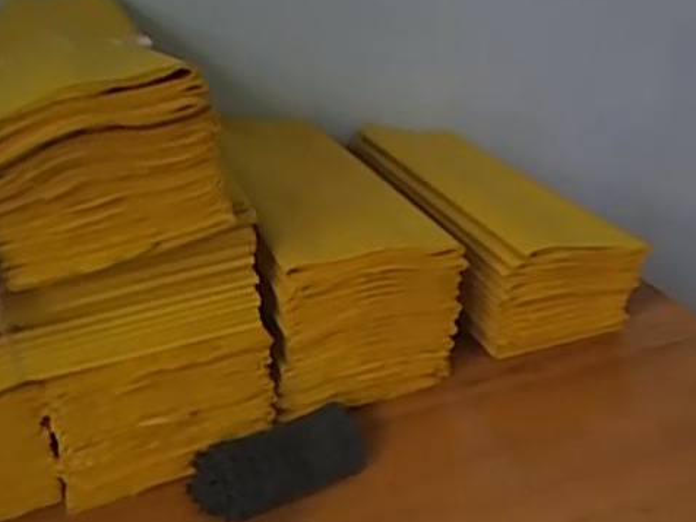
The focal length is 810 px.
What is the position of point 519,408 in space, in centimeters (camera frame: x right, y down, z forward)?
(12.4, 10.6, 58.9)

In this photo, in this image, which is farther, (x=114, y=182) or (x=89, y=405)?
(x=89, y=405)

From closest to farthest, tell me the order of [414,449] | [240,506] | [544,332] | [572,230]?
1. [240,506]
2. [414,449]
3. [544,332]
4. [572,230]

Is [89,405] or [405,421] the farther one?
[405,421]

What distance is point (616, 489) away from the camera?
518mm

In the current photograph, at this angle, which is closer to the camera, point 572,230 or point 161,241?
point 161,241

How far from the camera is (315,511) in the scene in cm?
50.2

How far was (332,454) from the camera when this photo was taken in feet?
1.765

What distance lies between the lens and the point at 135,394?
51.6 cm

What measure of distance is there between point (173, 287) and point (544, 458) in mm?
269

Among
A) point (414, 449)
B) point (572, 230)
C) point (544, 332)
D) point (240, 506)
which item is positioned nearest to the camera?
point (240, 506)

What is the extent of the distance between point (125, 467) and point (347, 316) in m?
0.174

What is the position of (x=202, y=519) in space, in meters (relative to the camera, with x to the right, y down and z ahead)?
(-0.089, 0.159, 0.503)

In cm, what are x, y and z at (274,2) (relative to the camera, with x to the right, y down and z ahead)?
(-5.3, -18.4, 57.4)

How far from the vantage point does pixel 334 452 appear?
21.23 inches

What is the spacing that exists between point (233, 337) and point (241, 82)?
32.7cm

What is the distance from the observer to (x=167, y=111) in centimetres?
42.8

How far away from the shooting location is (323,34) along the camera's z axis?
1.942ft

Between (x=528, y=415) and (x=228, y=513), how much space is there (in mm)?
223

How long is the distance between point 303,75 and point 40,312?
334 millimetres

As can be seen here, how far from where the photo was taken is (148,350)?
512 millimetres

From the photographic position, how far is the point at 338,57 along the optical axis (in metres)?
0.635

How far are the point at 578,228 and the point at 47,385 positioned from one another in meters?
0.534
